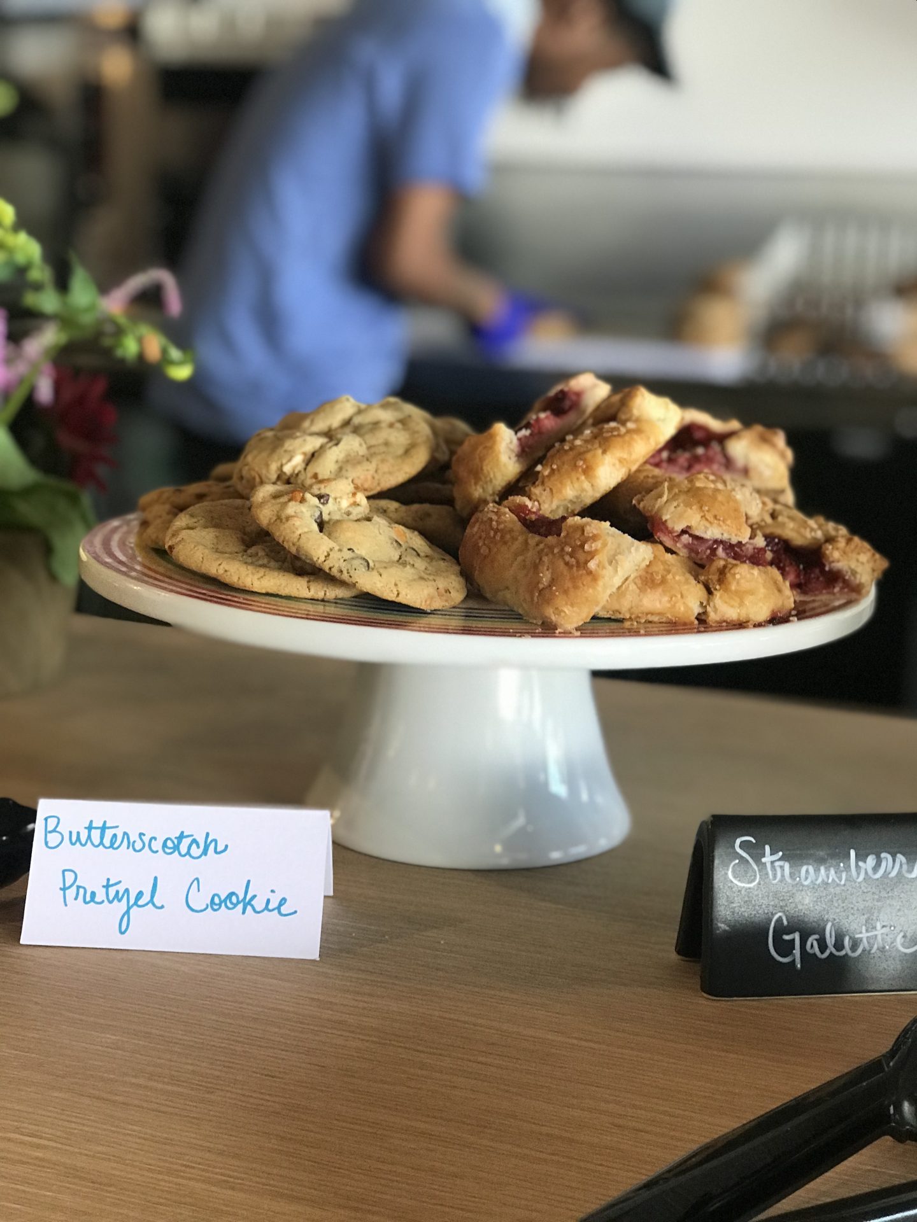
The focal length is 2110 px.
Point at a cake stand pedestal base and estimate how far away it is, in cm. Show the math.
Position in the image: (471, 767)
Edge pixels: (329, 760), (612, 778)
Apparent span = √((612 - 329)² + (778 - 760)²) = 284 px
Actual span ≈ 10.9 cm
Distance from the camera = focal length · actual span / apparent span = 2110 · 10.9 / 284 = 81.0 cm
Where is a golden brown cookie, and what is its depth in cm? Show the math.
Position in the image: (361, 548)
Edge pixels: (253, 496), (463, 596)
Apparent span = √((463 - 253)² + (596 - 496)²) = 233 px
Actual span ≈ 8.2 cm
Distance from the camera = focal length · actual span / apparent span = 2110 · 8.2 / 233 = 74.3 cm
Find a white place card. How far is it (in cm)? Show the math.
Position in the image: (179, 877)
Edge pixels: (30, 875), (330, 883)
Apparent span = √((330 - 30)² + (883 - 875)²) = 300 px
Actual span ≈ 10.3 cm
Distance from the camera = focal length · actual span / apparent span = 2110 · 10.3 / 300 = 72.4 cm
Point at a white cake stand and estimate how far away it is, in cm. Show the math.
Position in the image: (447, 705)
Edge pixels: (87, 583), (857, 626)
Apparent span = √((857 - 87)² + (626 - 583)²) = 771 px
Actual span ≈ 29.3 cm
Distance from the camera = focal length · actual span / apparent span = 2110 · 29.3 / 771 = 80.2 cm
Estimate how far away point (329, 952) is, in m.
0.730
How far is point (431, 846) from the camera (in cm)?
80.1
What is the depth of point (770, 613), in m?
0.744
